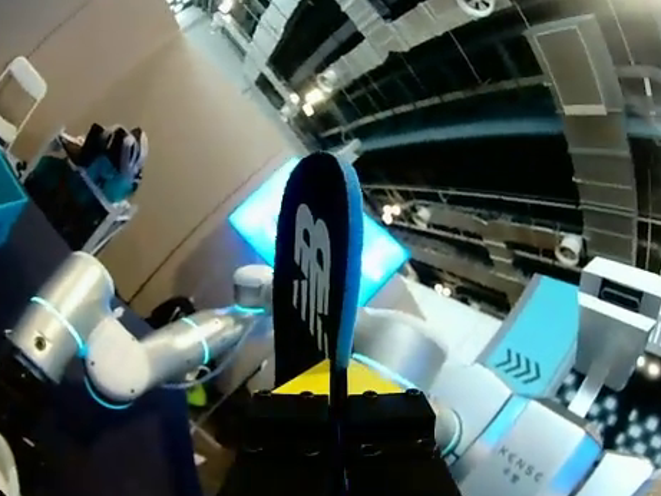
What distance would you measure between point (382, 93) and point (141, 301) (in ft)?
17.288

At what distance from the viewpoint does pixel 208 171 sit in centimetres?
203.8

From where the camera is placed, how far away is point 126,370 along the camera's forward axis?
0.315 meters

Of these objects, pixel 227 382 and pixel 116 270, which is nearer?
pixel 116 270

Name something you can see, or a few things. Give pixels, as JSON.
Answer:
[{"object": "insole", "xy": [320, 265]}]

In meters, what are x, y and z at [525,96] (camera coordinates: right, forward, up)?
(2.739, 3.248, 2.143)

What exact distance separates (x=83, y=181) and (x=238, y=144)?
45.73 inches

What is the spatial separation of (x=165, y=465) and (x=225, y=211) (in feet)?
6.126

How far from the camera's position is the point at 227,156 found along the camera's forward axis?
207.7 centimetres

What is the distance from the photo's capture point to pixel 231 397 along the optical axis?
2129 mm

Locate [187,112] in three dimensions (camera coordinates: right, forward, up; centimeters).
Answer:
(-108.6, 194.0, 101.3)

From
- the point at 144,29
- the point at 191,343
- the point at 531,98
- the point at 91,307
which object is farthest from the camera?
the point at 531,98

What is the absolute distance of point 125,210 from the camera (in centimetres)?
168.7

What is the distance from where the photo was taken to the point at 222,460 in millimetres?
1553

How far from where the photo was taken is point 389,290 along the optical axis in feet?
8.323

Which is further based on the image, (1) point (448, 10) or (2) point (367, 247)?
(1) point (448, 10)

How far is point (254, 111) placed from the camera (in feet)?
6.950

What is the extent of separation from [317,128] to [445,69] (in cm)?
373.4
